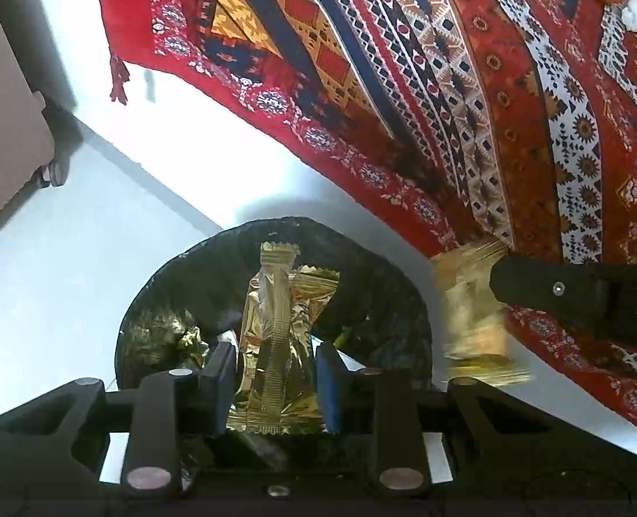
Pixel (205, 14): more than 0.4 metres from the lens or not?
nope
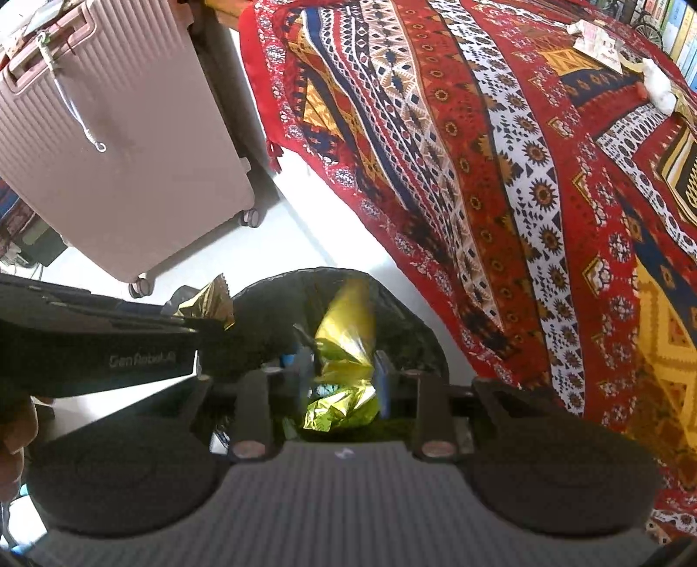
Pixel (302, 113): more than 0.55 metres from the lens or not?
nope
